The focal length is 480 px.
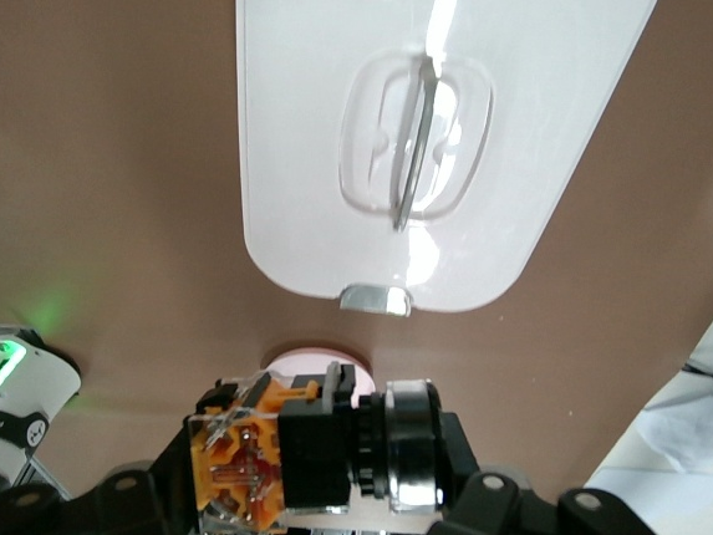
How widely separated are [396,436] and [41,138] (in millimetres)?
541

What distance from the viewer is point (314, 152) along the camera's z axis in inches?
13.37

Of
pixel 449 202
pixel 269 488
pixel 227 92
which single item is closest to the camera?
pixel 269 488

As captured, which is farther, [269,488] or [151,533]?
[269,488]

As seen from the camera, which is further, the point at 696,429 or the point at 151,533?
the point at 696,429

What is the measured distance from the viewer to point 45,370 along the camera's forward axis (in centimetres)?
74.4

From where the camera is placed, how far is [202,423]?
134mm

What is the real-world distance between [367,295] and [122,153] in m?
0.309

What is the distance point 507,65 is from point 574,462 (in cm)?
91.9

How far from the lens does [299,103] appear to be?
31.6 centimetres

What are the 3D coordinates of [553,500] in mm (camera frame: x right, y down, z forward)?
(452, 536, 1104)

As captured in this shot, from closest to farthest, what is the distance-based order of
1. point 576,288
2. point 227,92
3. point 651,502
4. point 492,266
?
point 492,266 < point 227,92 < point 576,288 < point 651,502

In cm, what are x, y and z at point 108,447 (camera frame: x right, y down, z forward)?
(-51.4, 37.3, 99.6)

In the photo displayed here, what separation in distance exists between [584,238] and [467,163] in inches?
11.89

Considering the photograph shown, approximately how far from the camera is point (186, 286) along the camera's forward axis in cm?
65.1

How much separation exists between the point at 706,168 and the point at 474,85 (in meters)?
0.354

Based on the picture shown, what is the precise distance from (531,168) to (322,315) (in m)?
0.407

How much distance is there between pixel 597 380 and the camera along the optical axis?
76.8cm

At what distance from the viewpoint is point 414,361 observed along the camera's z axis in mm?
751

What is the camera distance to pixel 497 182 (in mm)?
351

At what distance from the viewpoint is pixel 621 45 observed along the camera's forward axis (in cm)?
28.0

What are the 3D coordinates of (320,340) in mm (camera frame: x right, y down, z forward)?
(-54, 108, 722)

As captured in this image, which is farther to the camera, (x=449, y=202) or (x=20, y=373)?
(x=20, y=373)
